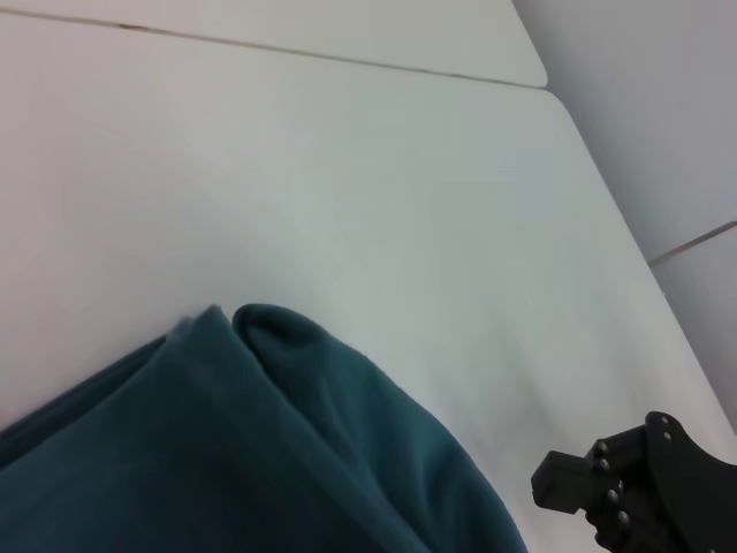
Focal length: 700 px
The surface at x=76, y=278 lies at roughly 29 cm from the camera.
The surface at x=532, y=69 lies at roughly 69 cm from the camera.
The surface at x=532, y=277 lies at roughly 52 cm from the camera.
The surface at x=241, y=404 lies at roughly 30 cm from the camera.
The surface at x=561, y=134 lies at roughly 67 cm from the camera.
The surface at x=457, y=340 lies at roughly 43 cm from the camera.
